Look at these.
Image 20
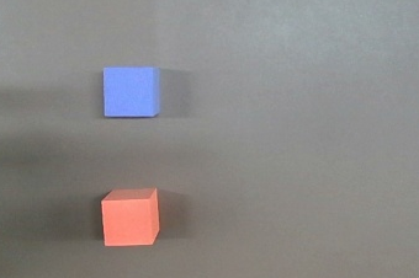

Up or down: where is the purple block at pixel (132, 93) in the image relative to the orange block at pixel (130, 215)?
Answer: Up
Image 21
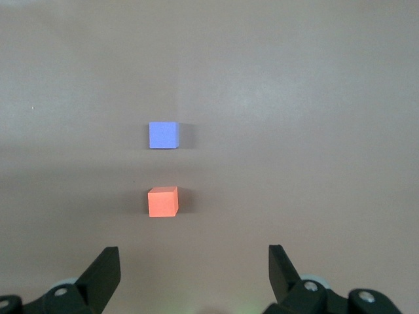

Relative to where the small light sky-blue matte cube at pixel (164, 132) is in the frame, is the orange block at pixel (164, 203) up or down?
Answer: Down
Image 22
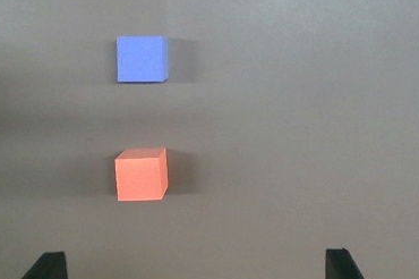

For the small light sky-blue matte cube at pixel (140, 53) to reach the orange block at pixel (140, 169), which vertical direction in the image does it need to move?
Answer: Down
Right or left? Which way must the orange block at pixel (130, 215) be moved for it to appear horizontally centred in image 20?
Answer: Right
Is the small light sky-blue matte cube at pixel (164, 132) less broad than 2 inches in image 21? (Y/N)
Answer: N
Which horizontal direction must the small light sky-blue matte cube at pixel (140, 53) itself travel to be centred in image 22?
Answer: Right
